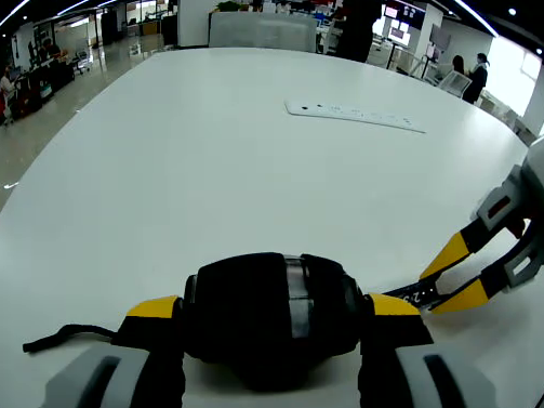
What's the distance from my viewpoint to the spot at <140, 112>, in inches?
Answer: Close to 12.5 inches.
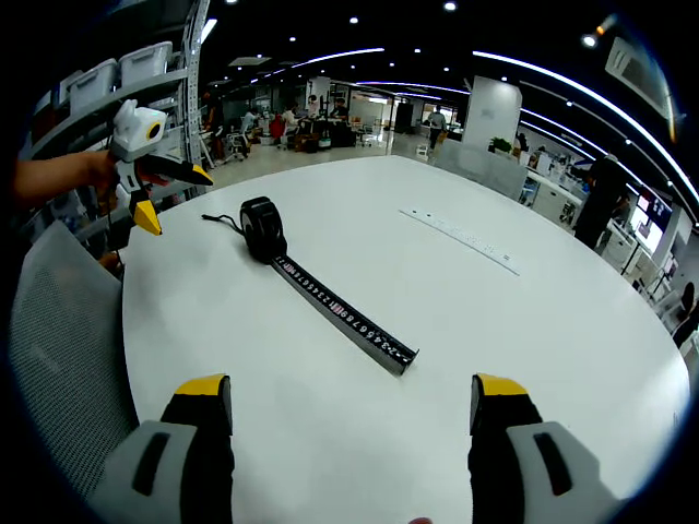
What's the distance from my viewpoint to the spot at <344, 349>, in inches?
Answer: Close to 9.0 inches.
